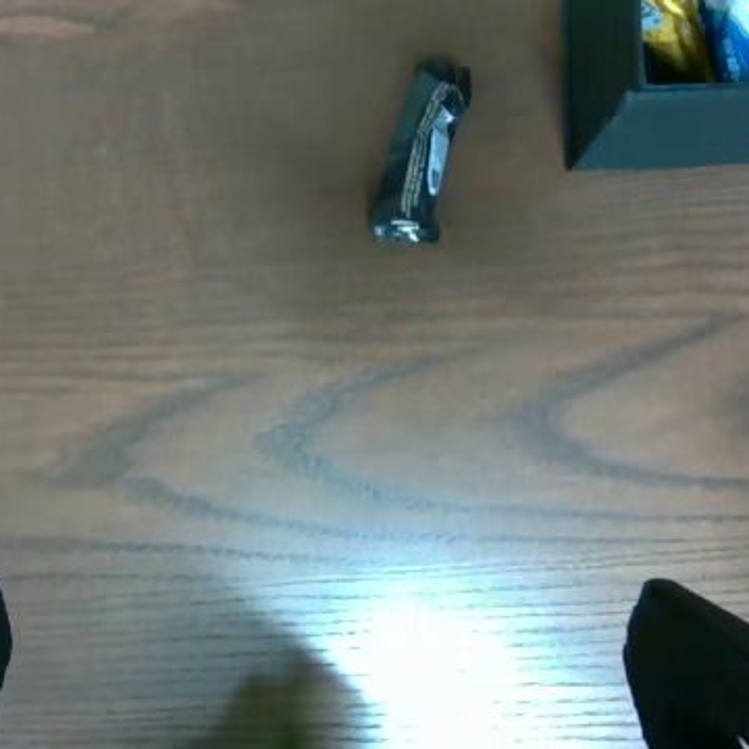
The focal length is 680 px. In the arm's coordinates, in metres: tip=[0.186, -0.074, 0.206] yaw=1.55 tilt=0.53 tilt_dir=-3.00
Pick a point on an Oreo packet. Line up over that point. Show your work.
Oreo packet: at (437, 102)
Spot straight below the gripper: (352, 481)
Gap right in the picture ≈ 0.037 m
Gap up in the picture ≈ 0.165 m
Picture right, in the arm's axes = (cos(yaw), sin(yaw)) = (cos(1.55), sin(1.55)) = (0.021, 1.000)
Picture up, in the arm's axes = (-sin(yaw), cos(yaw)) = (-1.000, 0.021)
Move = gap right × picture right + gap up × picture up = 0.037 × (0.021, 1.000) + 0.165 × (-1.000, 0.021) = (-0.164, 0.040) m
Goal = tip + move = (0.186, -0.074) + (-0.164, 0.040) = (0.022, -0.034) m
Length of the move = √((-0.164)² + 0.040²) = 0.169 m
Lined up before the move (within 0.02 m)? 0.169 ≥ 0.02, so no
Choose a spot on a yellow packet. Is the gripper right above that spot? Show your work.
Yellow packet: at (677, 40)
Spot straight below the gripper: (352, 481)
Gap right in the picture ≈ 0.129 m
Gap up in the picture ≈ 0.181 m
Picture right, in the arm's axes = (cos(yaw), sin(yaw)) = (cos(1.55), sin(1.55)) = (0.021, 1.000)
Picture up, in the arm's axes = (-sin(yaw), cos(yaw)) = (-1.000, 0.021)
Move = gap right × picture right + gap up × picture up = 0.129 × (0.021, 1.000) + 0.181 × (-1.000, 0.021) = (-0.178, 0.133) m
Goal = tip + move = (0.186, -0.074) + (-0.178, 0.133) = (0.008, 0.059) m
Length of the move = √((-0.178)² + 0.133²) = 0.222 m
Lined up (within 0.02 m)? 0.222 ≥ 0.02, so no
